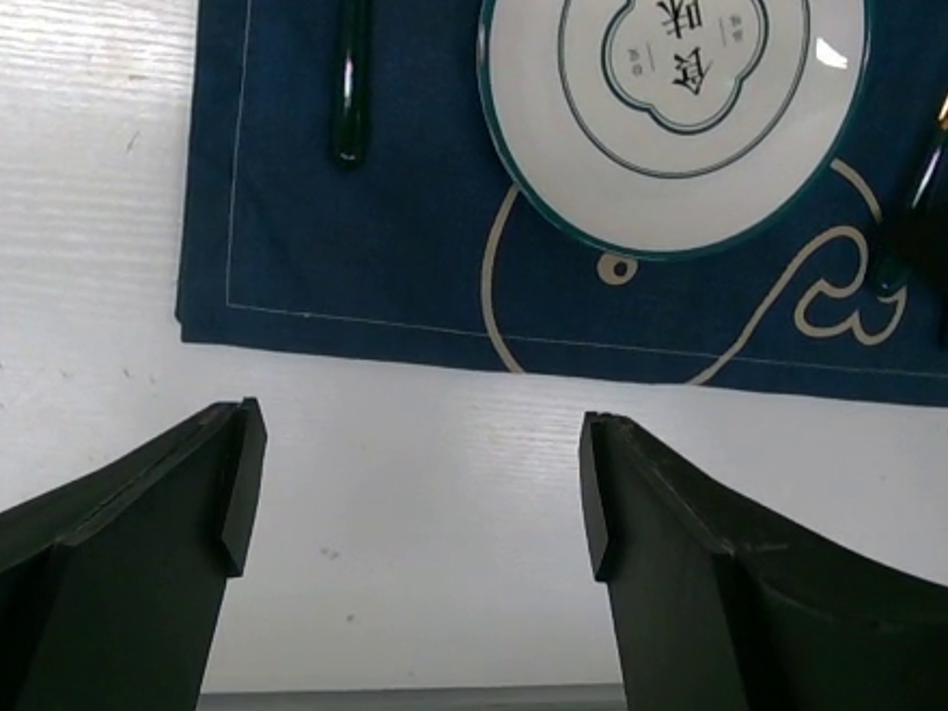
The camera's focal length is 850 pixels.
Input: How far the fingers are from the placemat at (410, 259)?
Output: It's 23.2 cm.
